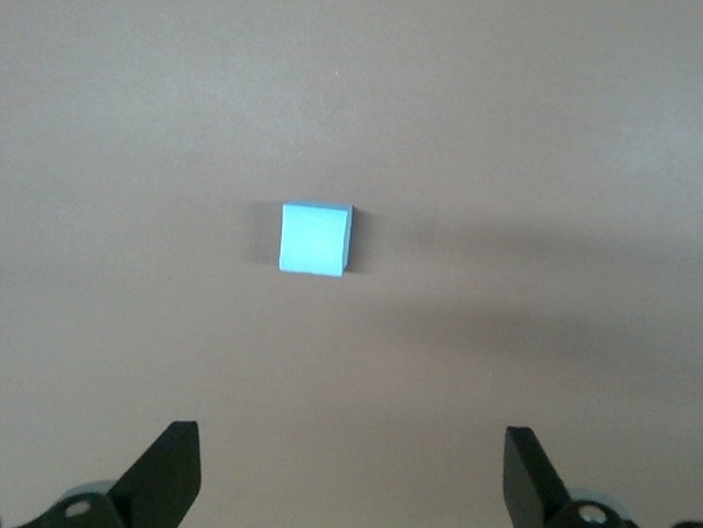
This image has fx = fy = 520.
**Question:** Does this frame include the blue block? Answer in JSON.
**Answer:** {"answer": true}

